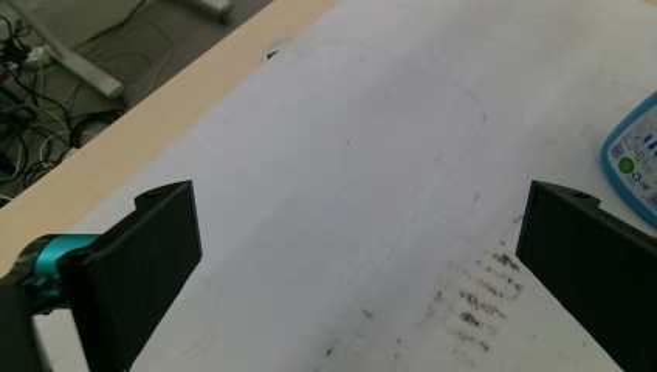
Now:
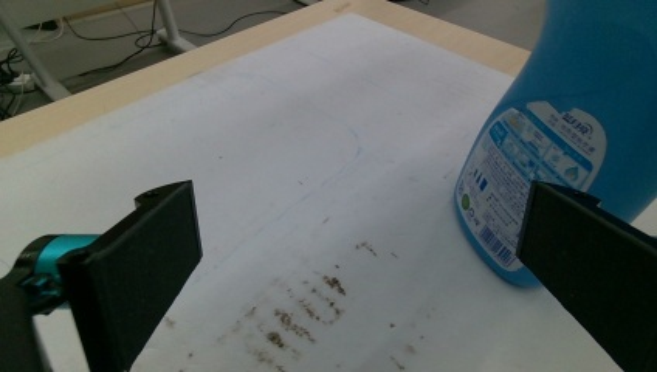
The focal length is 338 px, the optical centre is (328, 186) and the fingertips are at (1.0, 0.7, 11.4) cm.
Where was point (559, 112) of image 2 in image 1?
out of view
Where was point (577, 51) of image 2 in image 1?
out of view
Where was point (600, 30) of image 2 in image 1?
out of view
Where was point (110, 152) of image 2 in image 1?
[236, 152]
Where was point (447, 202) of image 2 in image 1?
[591, 162]
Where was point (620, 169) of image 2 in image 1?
out of view
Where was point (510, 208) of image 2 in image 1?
out of view
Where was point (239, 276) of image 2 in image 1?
[414, 263]
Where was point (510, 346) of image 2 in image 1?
out of view
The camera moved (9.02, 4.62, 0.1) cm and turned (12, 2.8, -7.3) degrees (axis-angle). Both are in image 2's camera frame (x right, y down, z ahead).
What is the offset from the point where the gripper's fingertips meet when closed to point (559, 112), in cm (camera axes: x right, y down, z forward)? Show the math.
In image 1: out of view, so can't triangulate
Depth ≈ 14.4 cm
Right of the camera = (x - centre x) * depth / focal length = (559 - 328) * 14.4 / 338 = 9.8 cm
Down from the camera = (y - centre y) * depth / focal length = (112 - 186) * 14.4 / 338 = -3.2 cm
Offset = (right, down, depth) - fingertips = (9.8, -3.2, 14.4) - (1.0, 0.7, 11.4) = (8.8, -3.9, 3.0) cm
Between the fingers? no
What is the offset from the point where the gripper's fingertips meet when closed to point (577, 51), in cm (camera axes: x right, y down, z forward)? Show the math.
In image 1: out of view, so can't triangulate
Depth ≈ 13.1 cm
Right of the camera ≈ 9.8 cm
Down from the camera ≈ -5.3 cm
Offset = (right, down, depth) - fingertips = (9.8, -5.3, 13.1) - (1.0, 0.7, 11.4) = (8.8, -6.0, 1.7) cm
Between the fingers? no
